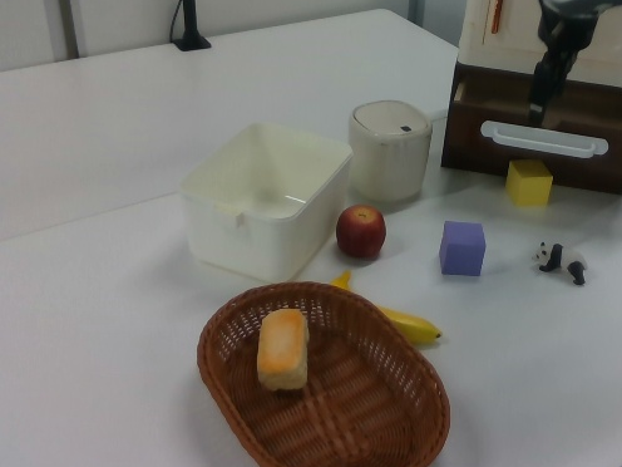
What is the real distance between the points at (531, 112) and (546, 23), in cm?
13.2
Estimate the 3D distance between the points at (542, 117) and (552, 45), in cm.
10.8
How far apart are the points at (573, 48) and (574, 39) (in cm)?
1.4
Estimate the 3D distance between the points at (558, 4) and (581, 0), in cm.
3.3
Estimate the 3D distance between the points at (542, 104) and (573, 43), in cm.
9.1
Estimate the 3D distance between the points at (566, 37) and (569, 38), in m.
0.005
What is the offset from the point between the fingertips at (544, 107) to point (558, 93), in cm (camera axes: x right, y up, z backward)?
2.5, 2.4, -2.4
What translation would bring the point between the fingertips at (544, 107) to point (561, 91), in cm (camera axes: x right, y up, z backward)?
2.8, 2.7, -1.9
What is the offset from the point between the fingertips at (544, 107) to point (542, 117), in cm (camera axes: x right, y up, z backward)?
-1.2, -1.9, 4.5
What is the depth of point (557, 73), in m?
1.053
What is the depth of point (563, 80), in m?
1.137
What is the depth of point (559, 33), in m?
1.008
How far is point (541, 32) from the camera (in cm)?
103.4
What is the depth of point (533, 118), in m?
1.087
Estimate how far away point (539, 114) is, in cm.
107.6
